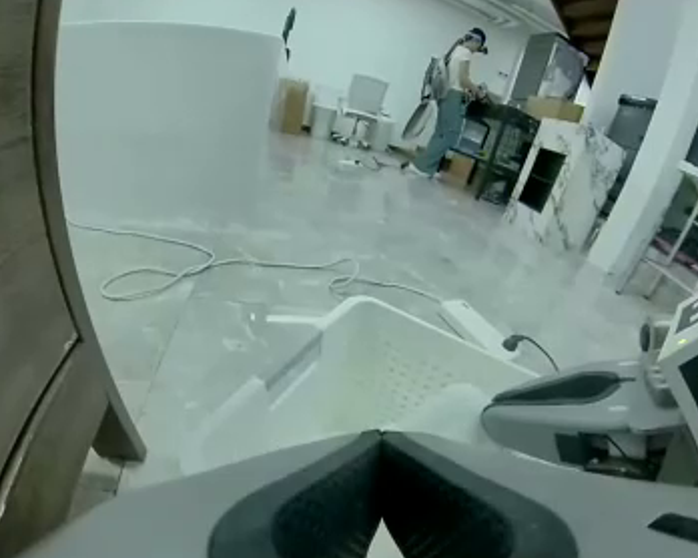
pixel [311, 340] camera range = 269 mm
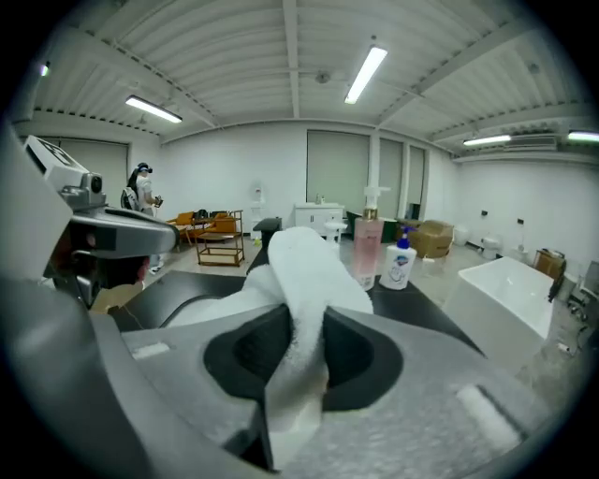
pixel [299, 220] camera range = 2899 mm
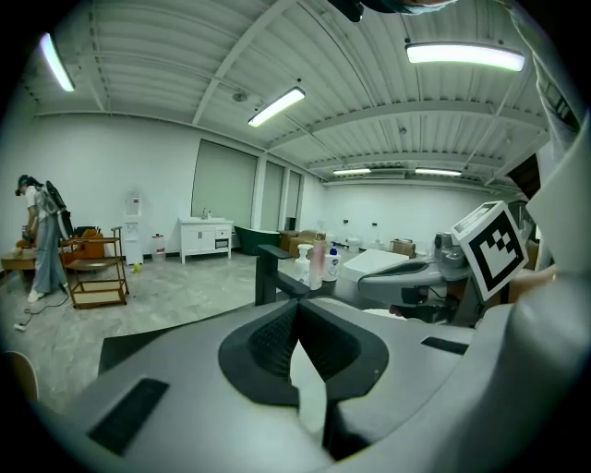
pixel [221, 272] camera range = 2126 mm
